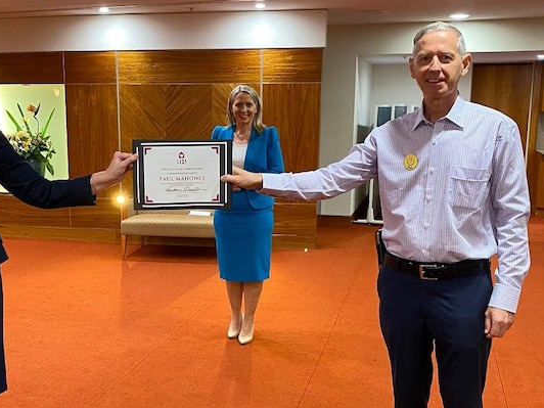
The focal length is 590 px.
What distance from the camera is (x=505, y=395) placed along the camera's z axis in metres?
3.48

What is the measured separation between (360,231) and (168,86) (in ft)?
10.5

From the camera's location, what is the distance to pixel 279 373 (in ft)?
11.9

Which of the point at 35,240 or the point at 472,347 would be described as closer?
the point at 472,347

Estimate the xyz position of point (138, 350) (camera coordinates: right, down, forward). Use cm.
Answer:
(-89, 97, 390)

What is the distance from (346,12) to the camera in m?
6.84

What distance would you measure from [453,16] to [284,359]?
5261 mm

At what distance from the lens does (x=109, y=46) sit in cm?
686

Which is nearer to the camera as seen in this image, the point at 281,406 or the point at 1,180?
the point at 1,180

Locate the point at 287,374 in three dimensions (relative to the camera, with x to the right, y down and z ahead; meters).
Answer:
(0.09, 1.03, 3.62)

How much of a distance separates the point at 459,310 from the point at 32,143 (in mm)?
6627

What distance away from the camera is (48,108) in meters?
7.63

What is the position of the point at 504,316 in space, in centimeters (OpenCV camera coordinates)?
(77, 37, 207)

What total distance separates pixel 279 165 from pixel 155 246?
3.58 m

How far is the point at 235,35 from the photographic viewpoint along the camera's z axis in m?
6.68

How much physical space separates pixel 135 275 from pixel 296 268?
1.63 meters

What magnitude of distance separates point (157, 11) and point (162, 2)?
0.70 m

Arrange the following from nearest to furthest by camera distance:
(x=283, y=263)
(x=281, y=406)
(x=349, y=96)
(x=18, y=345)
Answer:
1. (x=281, y=406)
2. (x=18, y=345)
3. (x=283, y=263)
4. (x=349, y=96)

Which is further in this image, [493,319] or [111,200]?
[111,200]

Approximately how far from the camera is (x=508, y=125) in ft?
6.88

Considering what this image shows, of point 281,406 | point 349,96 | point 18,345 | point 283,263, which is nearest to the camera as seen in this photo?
point 281,406

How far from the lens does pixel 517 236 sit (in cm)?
207

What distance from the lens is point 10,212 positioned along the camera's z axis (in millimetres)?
7440
